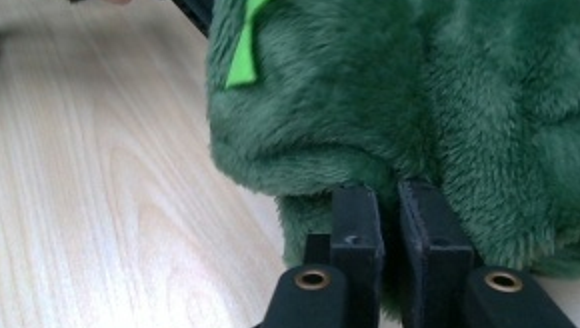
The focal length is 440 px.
| direct distance the surface at (69, 55)–the surface at (261, 293) | 21.1 cm. |
| measured distance the surface at (119, 47) to the surface at (255, 173) | 21.7 cm. |
| 3D distance between the surface at (211, 205) and the surface at (291, 37) | 9.8 cm. |
| the surface at (25, 185) distance from lens | 22.4 cm. |
| closer: the surface at (69, 55) or the surface at (291, 37) | The surface at (291, 37). |
| lens-to-surface at (255, 173) distance | 9.8 cm. |
